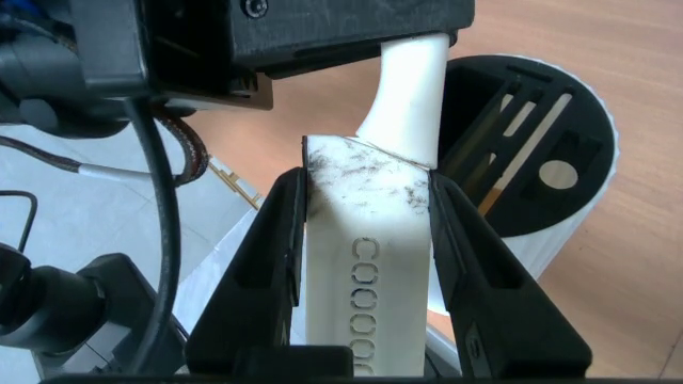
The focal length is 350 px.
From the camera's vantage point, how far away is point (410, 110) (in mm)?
122

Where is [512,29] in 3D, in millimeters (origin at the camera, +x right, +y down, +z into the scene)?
(272, -251, 542)

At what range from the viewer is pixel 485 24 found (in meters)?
0.565

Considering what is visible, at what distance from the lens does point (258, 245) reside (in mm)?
95

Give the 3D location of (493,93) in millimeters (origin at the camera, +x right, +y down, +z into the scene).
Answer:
(108, -67, 241)

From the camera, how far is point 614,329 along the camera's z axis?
0.310 metres

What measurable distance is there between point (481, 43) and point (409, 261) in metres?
0.531

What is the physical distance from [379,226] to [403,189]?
16 millimetres

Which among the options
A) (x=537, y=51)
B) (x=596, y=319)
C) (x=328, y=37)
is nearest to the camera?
(x=328, y=37)

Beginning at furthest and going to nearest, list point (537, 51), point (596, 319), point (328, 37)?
point (537, 51) → point (596, 319) → point (328, 37)

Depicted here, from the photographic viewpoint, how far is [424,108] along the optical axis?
0.123 metres

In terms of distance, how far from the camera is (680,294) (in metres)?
0.311

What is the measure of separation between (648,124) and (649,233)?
0.142 meters

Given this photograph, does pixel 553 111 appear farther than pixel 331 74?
No

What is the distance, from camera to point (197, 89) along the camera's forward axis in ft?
0.366

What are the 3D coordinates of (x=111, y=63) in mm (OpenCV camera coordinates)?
(-59, -33, 91)

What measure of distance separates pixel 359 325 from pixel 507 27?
1.913 ft

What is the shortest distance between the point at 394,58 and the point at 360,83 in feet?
1.510

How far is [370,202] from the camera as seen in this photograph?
12.1 cm

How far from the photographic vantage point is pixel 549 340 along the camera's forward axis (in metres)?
0.068

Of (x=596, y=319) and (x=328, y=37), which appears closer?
(x=328, y=37)

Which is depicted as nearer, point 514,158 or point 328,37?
point 328,37

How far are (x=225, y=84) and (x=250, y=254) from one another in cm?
6.7
